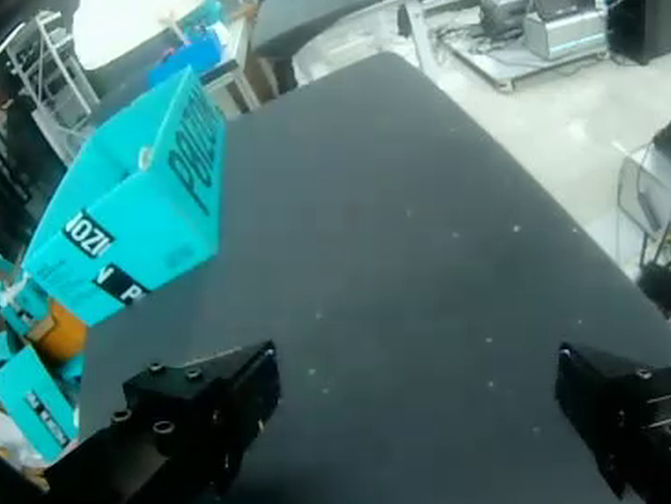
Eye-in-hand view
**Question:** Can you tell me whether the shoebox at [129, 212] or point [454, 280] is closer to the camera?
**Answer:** point [454, 280]

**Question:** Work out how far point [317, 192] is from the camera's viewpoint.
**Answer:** ~50.5 cm

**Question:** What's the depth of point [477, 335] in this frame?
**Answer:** ~30.3 cm

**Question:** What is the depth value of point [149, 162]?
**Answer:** ~41.0 cm

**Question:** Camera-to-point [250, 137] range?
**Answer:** ~68.8 cm

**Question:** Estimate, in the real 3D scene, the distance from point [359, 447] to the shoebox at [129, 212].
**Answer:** ~36.4 cm

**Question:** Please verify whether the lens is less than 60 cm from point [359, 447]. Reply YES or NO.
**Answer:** YES

